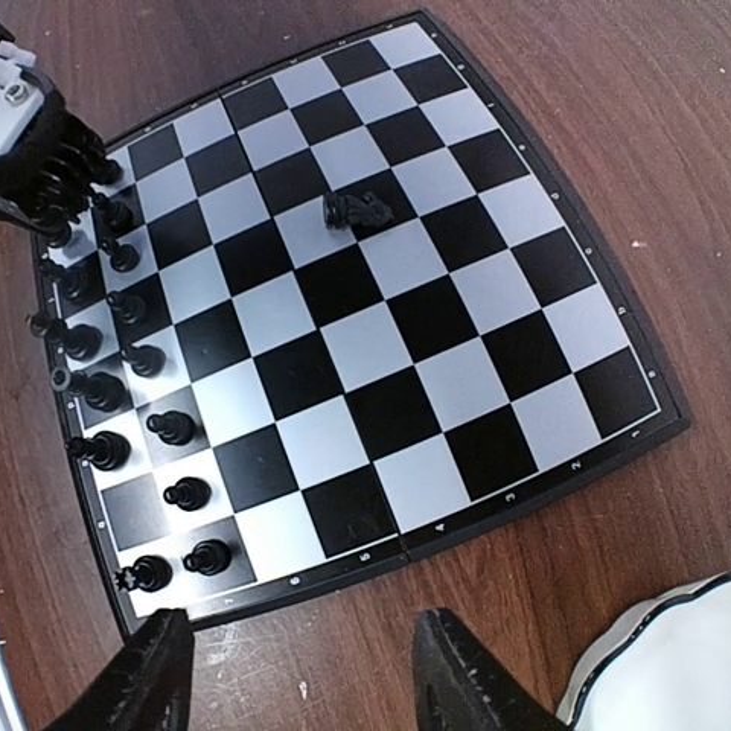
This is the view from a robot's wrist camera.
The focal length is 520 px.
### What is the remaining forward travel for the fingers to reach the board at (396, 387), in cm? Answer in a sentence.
Ignoring sideways offset, the board at (396, 387) is ahead of the fingertips along the approach axis by 13.1 centimeters.

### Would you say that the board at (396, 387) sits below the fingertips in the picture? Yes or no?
No.

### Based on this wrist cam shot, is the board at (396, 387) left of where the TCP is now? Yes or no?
No

